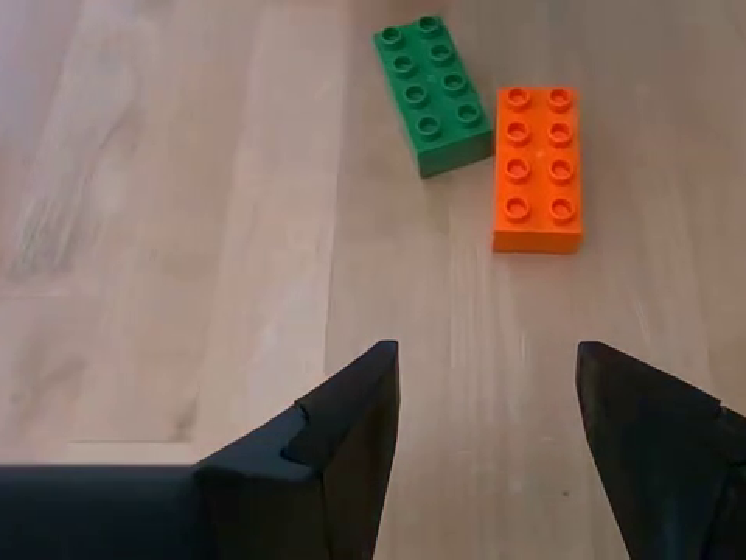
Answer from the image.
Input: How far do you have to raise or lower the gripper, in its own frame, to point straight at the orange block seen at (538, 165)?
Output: The gripper should go 3.3 centimeters up.
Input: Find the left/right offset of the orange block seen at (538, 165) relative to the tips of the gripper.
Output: About 2.6 centimeters right, I think.
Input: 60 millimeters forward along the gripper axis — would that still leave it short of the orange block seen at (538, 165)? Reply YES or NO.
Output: YES
